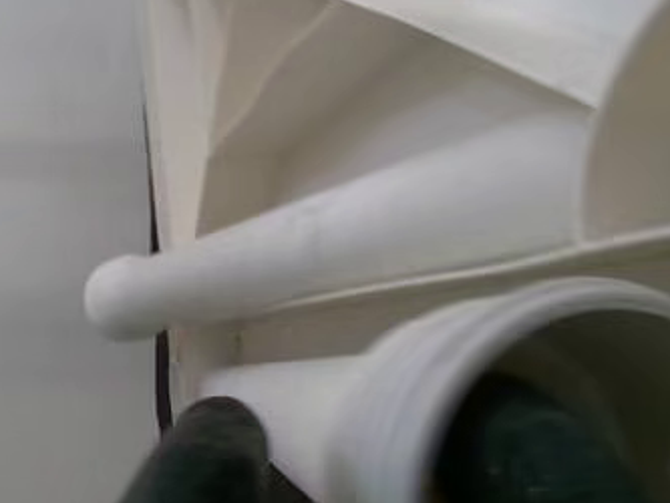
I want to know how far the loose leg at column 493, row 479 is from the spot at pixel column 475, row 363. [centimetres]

roughly 1.2 centimetres

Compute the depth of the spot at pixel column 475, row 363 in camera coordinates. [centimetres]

roughly 7.9 centimetres

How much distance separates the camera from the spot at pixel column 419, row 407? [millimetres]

roughly 78 millimetres

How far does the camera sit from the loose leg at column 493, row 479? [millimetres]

roughly 72 millimetres

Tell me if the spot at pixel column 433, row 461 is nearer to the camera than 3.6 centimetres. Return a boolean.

false

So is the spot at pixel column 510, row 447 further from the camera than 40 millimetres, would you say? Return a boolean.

true

